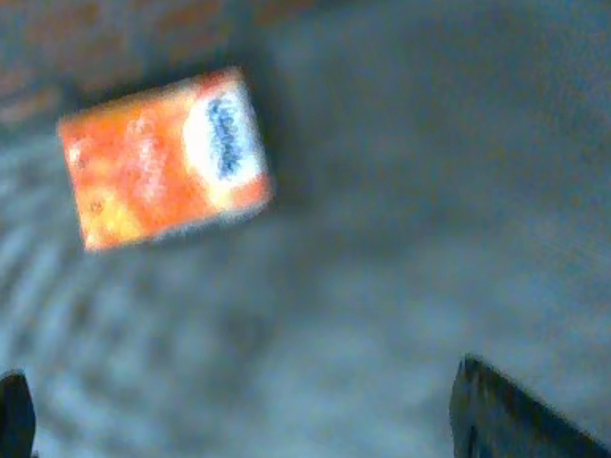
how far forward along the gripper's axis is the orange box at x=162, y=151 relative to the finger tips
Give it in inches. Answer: approximately 4.6 inches
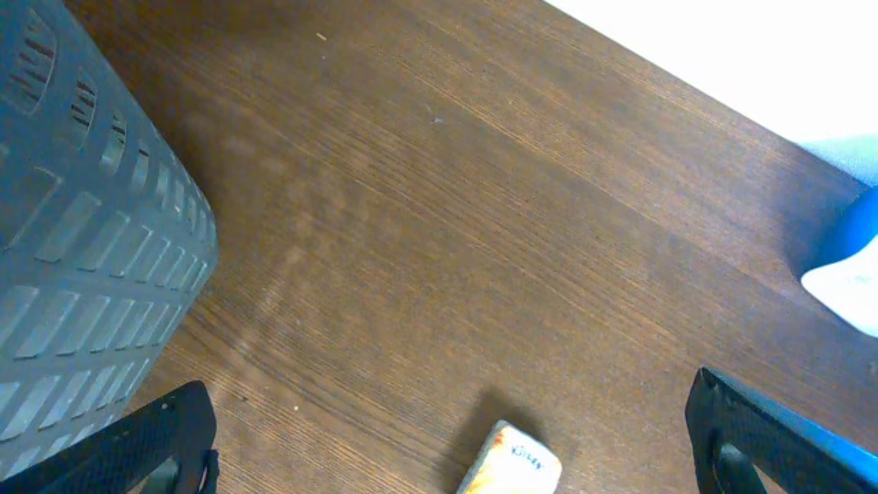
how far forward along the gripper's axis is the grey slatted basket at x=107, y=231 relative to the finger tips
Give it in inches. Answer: approximately 3.7 inches
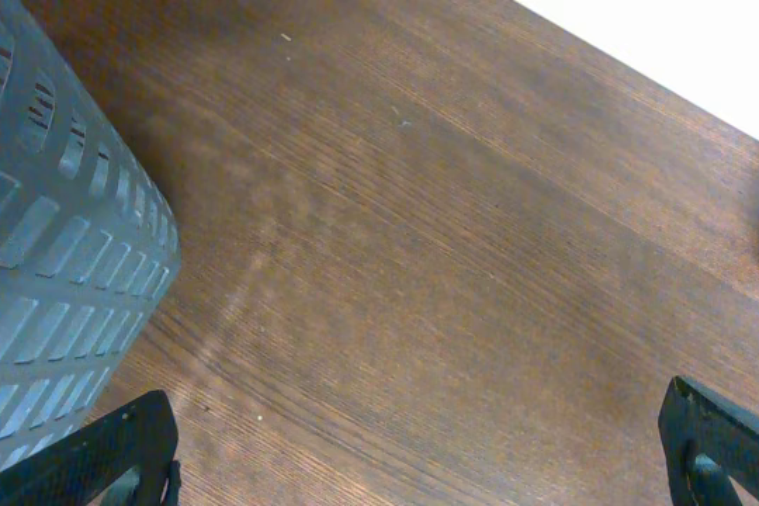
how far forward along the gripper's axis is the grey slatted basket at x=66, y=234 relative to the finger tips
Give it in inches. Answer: approximately 3.7 inches
